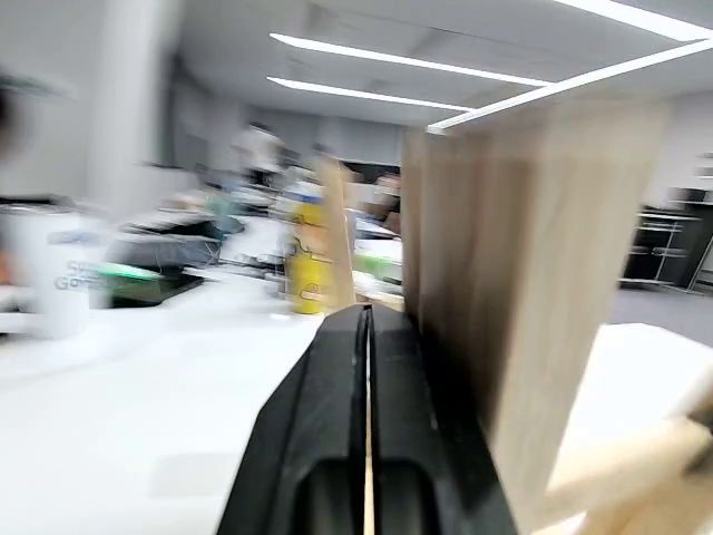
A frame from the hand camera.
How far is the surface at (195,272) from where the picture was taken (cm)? 76.2
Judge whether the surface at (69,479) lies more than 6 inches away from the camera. yes
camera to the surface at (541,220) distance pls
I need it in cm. 5.4
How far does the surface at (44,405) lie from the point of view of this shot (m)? 0.320
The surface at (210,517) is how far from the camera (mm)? 229
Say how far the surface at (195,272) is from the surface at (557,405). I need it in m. 0.813
